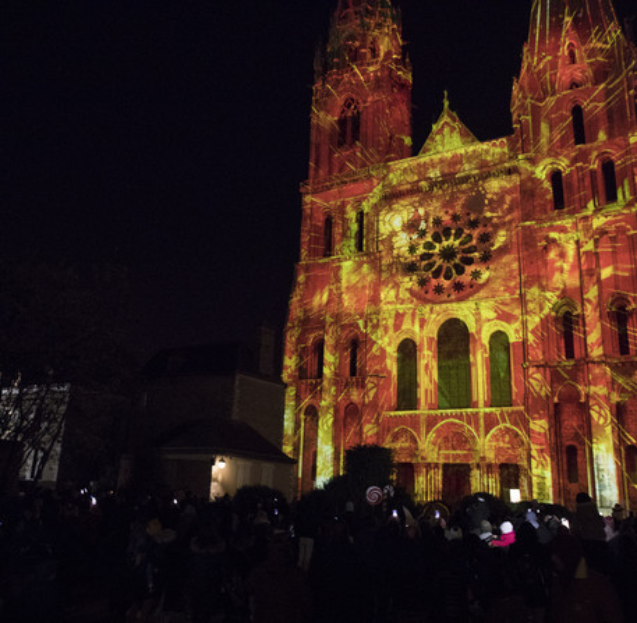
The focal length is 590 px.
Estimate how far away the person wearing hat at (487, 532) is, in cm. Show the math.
Edge pixels: (480, 521), (490, 544)
Physical size ≈ 39.0 cm
Size in the image = sqrt((490 - 480)^2 + (544 - 521)^2) = 25 px
Distance = focal length * physical size / size in the image = 590 * 39.0 / 25 = 920.4 cm
